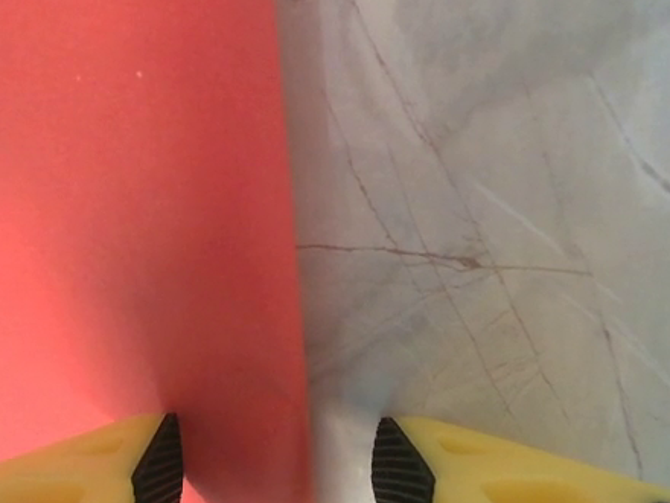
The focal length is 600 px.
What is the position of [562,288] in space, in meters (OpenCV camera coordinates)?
(0.028, 0.005, 0.079)

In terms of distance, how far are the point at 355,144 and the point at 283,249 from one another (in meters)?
0.018

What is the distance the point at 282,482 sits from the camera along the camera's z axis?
10.0 cm

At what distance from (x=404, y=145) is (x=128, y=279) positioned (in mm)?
47

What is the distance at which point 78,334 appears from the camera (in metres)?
0.099

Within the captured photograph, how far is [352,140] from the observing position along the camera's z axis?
0.254 feet

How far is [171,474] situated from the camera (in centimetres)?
8.7

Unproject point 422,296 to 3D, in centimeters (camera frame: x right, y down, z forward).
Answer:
(1.2, 0.6, 8.3)

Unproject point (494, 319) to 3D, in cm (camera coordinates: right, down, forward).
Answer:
(2.1, 0.9, 8.2)

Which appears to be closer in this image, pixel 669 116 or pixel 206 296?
pixel 669 116

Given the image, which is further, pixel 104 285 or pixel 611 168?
pixel 104 285

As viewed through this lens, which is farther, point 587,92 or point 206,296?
point 206,296

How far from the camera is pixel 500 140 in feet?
0.241

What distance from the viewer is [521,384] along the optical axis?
85mm

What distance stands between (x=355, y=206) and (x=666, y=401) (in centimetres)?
4.6

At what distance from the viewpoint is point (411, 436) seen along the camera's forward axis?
82 mm

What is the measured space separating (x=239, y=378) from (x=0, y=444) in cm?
5.9

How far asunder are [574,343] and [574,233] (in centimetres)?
1.5

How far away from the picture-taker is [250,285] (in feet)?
0.286

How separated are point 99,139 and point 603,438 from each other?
8.1 centimetres

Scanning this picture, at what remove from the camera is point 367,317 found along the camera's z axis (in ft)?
0.284
